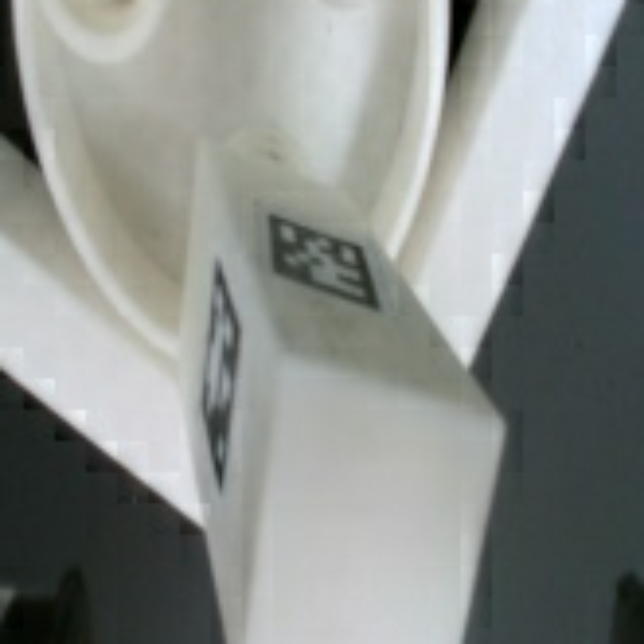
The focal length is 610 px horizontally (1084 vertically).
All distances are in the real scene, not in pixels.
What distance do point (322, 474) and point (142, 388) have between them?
0.282 feet

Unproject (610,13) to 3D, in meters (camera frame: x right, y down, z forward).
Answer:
(0.068, -0.041, 0.147)

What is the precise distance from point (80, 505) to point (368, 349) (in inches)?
5.64

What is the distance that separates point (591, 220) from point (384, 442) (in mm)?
126

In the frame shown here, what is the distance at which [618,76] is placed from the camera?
0.182m

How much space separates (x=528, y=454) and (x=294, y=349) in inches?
5.61

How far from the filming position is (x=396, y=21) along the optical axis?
0.542ft

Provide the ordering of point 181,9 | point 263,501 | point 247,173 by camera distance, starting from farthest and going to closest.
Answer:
point 181,9, point 247,173, point 263,501

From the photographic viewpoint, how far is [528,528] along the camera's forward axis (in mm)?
217

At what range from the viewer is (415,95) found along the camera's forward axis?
0.163 meters

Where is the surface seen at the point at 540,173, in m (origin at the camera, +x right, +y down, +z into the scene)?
(0.055, -0.021, 0.156)

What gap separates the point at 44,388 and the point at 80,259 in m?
0.021

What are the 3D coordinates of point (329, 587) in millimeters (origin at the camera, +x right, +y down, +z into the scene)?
(1, 24, 98)

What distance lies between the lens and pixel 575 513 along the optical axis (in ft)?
0.710

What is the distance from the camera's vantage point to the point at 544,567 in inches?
8.71

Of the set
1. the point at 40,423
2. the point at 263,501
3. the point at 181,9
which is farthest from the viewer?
the point at 40,423

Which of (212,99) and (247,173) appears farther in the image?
(212,99)

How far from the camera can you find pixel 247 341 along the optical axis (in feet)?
0.342

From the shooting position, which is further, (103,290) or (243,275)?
(103,290)

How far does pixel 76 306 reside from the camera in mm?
158

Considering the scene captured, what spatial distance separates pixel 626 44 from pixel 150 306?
0.141 metres

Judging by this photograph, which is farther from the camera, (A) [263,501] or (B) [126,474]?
(B) [126,474]

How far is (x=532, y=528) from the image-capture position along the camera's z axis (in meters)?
0.217
